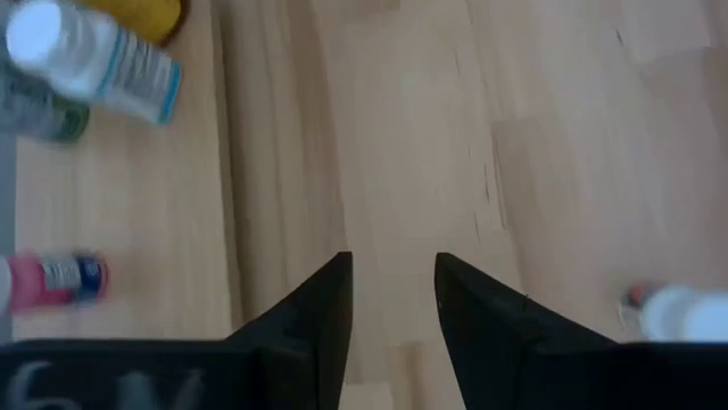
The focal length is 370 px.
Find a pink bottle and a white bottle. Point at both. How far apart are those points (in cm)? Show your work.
Pink bottle: at (59, 279), depth ≈ 23.7 cm
White bottle: at (105, 68), depth ≈ 21.1 cm
Difference across the image ≈ 13.6 cm
Depth difference = 23.7 − 21.1 = 2.6 cm
Distance = √(difference across the image² + depth difference²) = √(13.6² + 2.6²) = 13.8 cm
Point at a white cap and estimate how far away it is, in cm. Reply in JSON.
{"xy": [43, 33], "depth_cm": 18.9}
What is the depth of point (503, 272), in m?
0.240
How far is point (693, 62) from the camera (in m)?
0.225
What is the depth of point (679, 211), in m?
0.218
